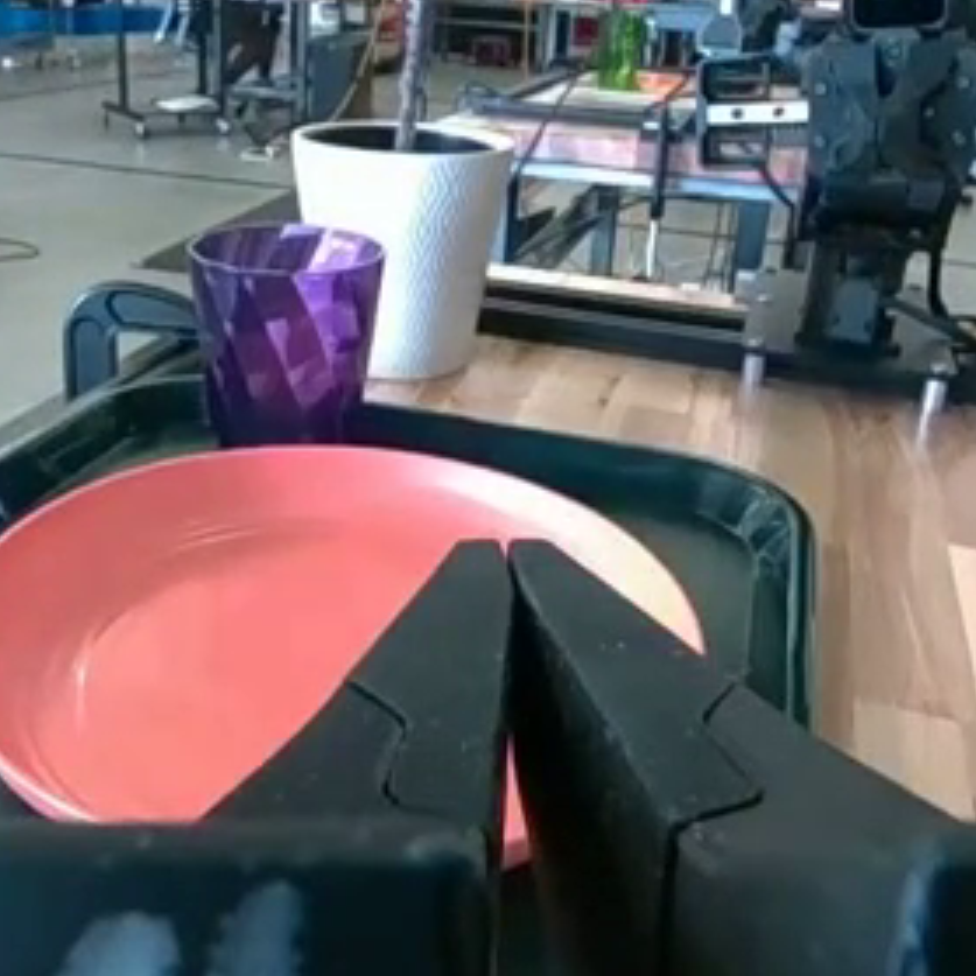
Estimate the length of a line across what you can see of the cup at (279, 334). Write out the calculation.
True size ~ 7.8 cm
Endpoints: (203, 337), (371, 331)
Apparent size = sqrt((371 - 203)**2 + (337 - 331)**2) = 168 px
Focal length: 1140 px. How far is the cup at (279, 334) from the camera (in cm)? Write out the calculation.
Depth = focal length * true size / apparent size = 1140 * 7.8 / 168 = 52.9 cm
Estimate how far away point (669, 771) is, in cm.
6.4
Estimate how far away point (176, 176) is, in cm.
536.0
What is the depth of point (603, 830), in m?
0.072
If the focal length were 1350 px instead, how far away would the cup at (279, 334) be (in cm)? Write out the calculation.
Depth = focal length * true size / apparent size = 1350 * 7.8 / 168 = 62.7 cm
